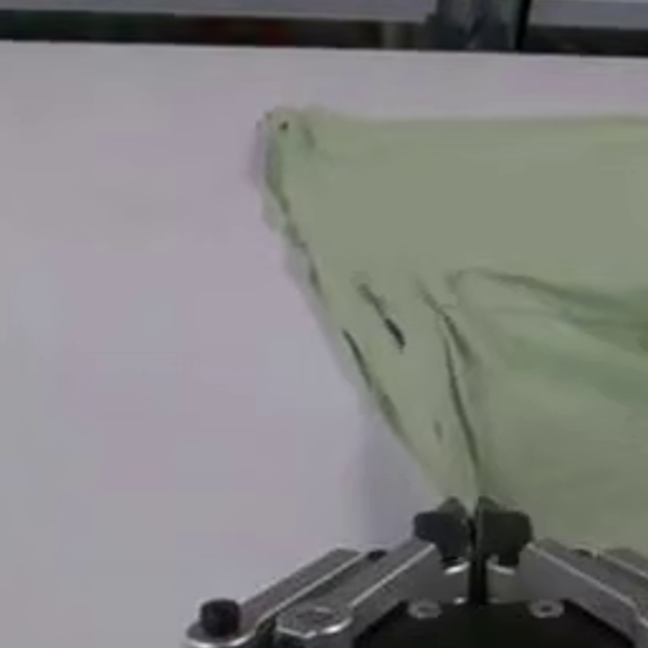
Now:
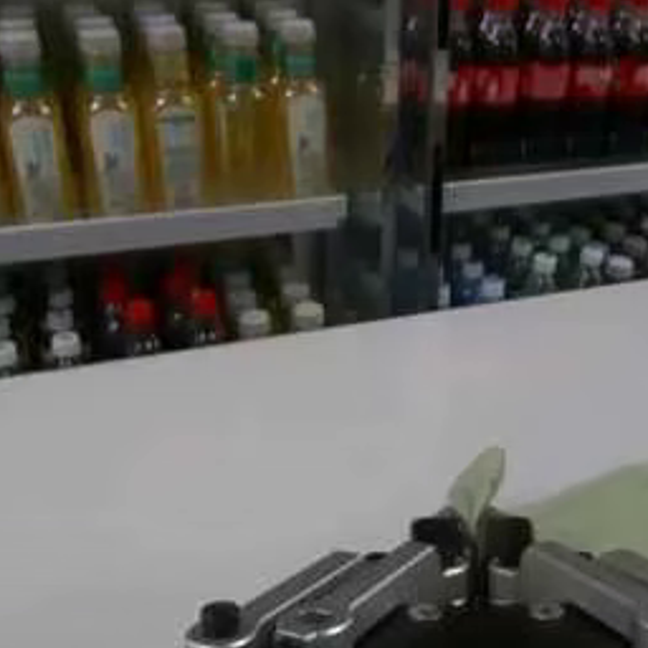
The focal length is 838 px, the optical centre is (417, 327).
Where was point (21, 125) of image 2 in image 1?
out of view
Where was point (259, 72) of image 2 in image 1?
out of view
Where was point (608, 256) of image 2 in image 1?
out of view
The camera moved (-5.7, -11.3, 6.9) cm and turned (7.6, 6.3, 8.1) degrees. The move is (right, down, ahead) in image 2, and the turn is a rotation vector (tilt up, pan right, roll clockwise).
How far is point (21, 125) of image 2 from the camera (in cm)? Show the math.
In image 1: out of view, so can't triangulate
Depth ≈ 84.3 cm
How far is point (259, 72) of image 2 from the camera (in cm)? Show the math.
In image 1: out of view, so can't triangulate
Depth ≈ 94.7 cm
